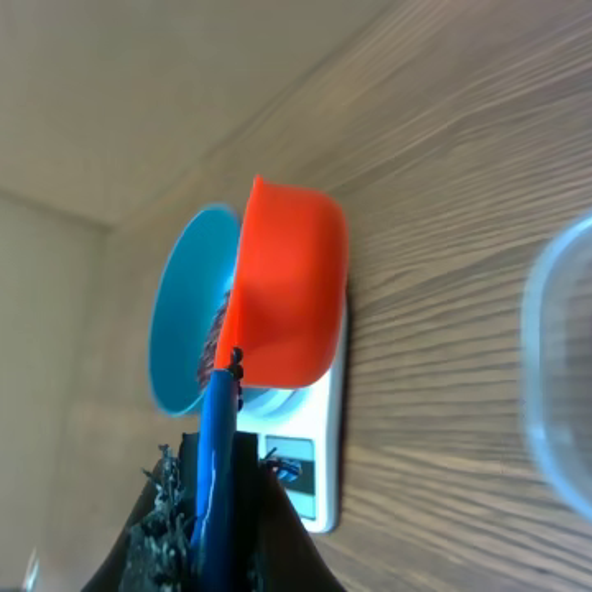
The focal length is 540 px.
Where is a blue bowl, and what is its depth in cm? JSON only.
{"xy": [198, 272], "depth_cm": 49.4}
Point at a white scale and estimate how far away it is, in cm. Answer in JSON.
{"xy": [293, 416], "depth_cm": 40.4}
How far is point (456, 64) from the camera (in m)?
0.381
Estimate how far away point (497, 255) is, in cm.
31.1
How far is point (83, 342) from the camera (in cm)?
114.0
